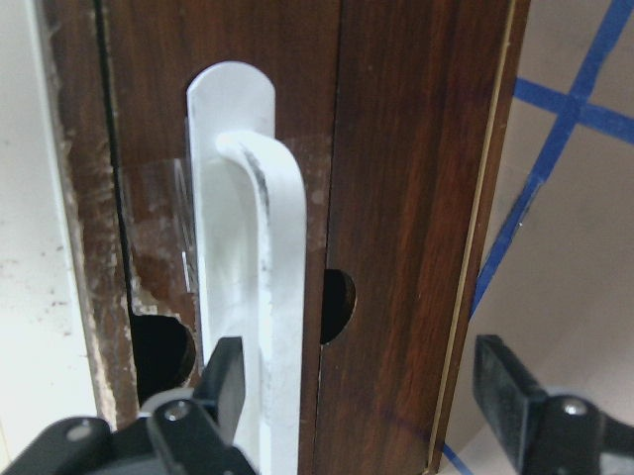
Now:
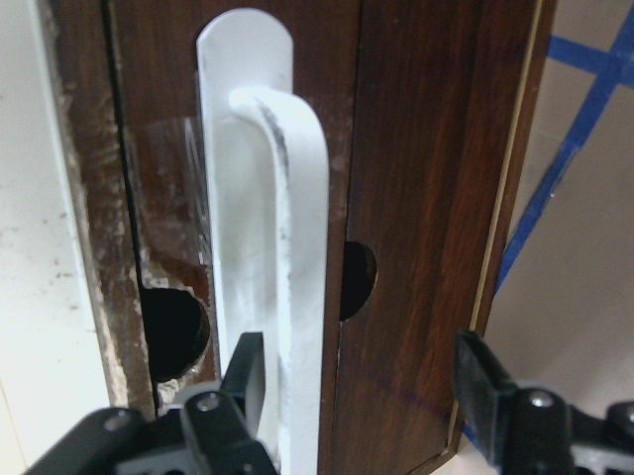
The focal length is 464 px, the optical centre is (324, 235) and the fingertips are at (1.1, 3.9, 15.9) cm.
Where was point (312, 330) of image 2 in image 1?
[291, 353]
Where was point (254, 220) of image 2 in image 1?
[238, 251]
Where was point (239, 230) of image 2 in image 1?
[224, 260]
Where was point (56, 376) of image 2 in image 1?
[49, 399]
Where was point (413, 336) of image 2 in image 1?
[392, 359]
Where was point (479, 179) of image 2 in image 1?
[453, 209]
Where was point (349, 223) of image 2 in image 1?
[328, 251]
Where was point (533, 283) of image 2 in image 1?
[505, 306]
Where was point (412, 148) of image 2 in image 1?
[388, 182]
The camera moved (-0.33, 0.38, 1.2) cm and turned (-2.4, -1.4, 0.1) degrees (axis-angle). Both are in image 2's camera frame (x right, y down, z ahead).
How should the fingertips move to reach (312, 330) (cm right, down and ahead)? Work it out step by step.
Same point in image 1: (291, 353)
Lens distortion: small
Corrected for the turn = (291, 353) rotated by (2.4, 1.4, -0.1) degrees = (303, 332)
Parallax in x = 303 − 312 = -9 px, too small to triangulate
Estimated depth ≈ 14.1 cm
Right of the camera = (x − centre x) × depth / focal length = (312 − 324) × 14.1 / 464 = -0.4 cm
Down from the camera = (y − centre y) × depth / focal length = (330 − 235) × 14.1 / 464 = 2.9 cm
Offset = (right, down, depth) − fingertips = (-0.4, 2.9, 14.1) − (1.1, 3.9, 15.9) = (-1.5, -1.0, -1.8) cm
Between the fingers? maybe
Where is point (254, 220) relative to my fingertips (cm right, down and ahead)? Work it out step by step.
Same point in image 1: (238, 251)
Lens distortion: small
Corrected for the turn = (238, 251) rotated by (2.4, 1.4, -0.1) degrees = (250, 232)
Parallax in y = 232 − 220 = 12 px
Pixels from centre = 232 − 235 = -3 px
Depth = (focal length × move down − pixels from centre × move ahead) / parallax = (464 × 0.38 − (-3) × 1.2) / 12 = (176.32 − (-3.6)) / 12 = 179.92 / 12 = 15.0 cm
Right of the camera = (x − centre x) × depth / focal length = (254 − 324) × 15.0 / 464 = -2.3 cm
Down from the camera = (y − centre y) × depth / focal length = (220 − 235) × 15.0 / 464 = -0.5 cm
Offset = (right, down, depth) − fingertips = (-2.3, -0.5, 15.0) − (1.1, 3.9, 15.9) = (-3.4, -4.4, -0.9) cm
Between the fingers? no
